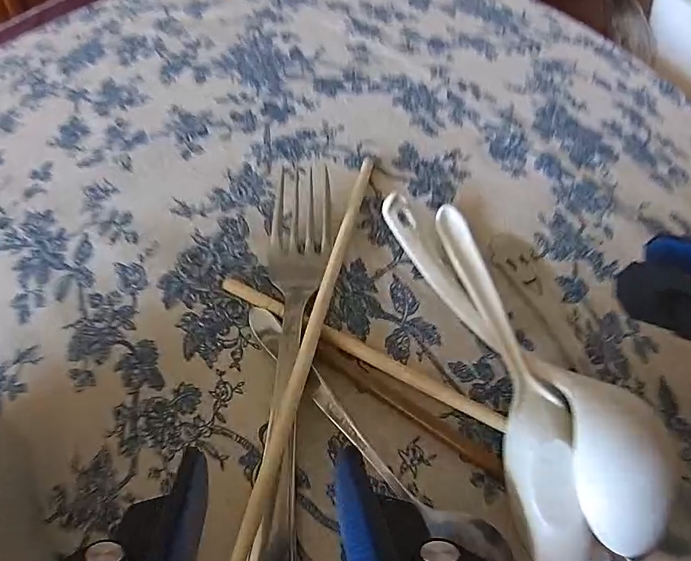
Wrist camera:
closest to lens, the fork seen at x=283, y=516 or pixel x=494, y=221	fork seen at x=283, y=516
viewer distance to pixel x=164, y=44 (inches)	14
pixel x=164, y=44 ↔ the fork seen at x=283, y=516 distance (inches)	14
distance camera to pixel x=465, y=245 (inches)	8
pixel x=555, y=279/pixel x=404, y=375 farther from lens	pixel x=555, y=279
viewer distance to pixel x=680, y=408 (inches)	7
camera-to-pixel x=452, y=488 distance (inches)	6
